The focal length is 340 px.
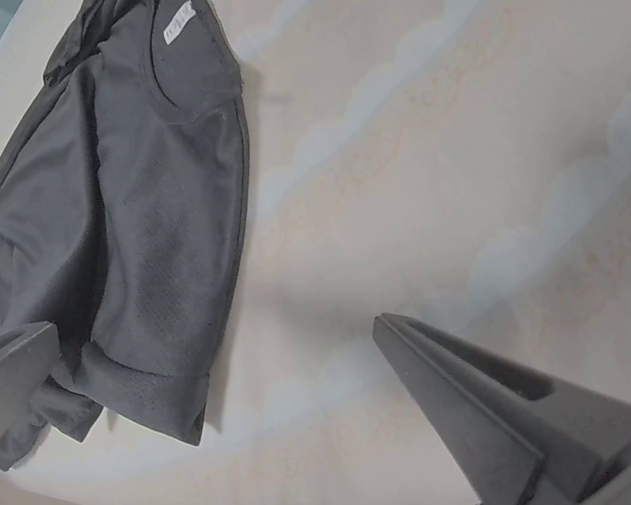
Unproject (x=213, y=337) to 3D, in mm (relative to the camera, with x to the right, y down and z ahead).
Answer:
(-39, 35, 137)

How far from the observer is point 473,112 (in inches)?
4.28

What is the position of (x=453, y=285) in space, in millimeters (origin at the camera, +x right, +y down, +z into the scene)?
(42, 11, 110)

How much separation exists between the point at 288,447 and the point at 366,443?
1.17 inches

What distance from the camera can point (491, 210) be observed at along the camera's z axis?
0.11 metres

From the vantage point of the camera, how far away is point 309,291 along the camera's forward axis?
0.13 meters

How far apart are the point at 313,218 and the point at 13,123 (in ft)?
1.72

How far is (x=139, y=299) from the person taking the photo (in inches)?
6.14

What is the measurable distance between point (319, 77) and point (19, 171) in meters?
0.37

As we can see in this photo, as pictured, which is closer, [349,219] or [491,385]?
[491,385]

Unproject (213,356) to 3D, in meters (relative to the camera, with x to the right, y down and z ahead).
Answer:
(-0.040, 0.044, 0.142)

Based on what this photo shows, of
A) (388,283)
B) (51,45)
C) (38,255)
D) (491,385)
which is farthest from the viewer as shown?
(51,45)

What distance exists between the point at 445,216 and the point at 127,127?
0.20 meters

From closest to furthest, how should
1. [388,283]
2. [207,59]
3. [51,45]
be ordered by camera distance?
[388,283] < [207,59] < [51,45]

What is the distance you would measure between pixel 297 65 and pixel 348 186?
0.06 m

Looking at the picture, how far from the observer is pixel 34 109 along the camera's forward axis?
0.28m

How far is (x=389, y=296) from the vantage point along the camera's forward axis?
11.9 cm

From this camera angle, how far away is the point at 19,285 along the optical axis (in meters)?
0.24

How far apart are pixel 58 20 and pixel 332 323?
588mm

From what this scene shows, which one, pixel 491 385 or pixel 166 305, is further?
pixel 166 305

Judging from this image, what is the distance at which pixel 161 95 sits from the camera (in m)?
0.18

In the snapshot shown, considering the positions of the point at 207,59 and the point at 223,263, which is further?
the point at 207,59

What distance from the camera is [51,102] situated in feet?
0.89
